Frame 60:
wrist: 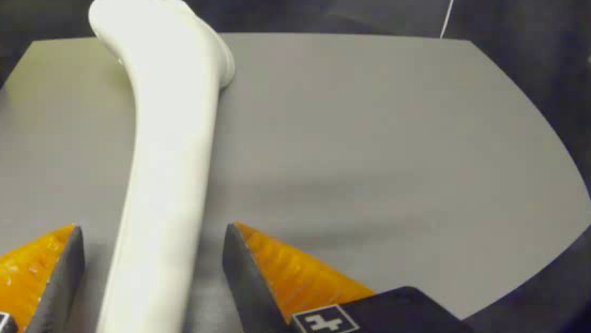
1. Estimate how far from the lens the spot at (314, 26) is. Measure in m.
0.740 meters.
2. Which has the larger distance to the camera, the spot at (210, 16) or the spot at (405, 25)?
The spot at (405, 25), by depth.
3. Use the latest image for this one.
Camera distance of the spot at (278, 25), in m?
About 0.710 meters.
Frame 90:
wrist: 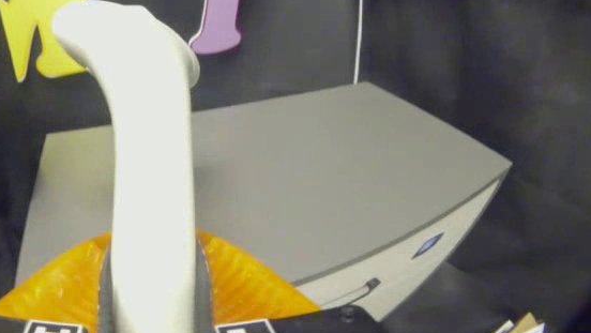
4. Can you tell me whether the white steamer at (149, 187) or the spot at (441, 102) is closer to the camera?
The white steamer at (149, 187) is nearer.
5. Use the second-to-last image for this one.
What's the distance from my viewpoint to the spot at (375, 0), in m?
That's 0.718 meters.
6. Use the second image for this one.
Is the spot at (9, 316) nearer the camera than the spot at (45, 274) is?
yes
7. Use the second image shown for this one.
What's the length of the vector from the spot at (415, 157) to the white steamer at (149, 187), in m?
They're about 0.323 meters apart.
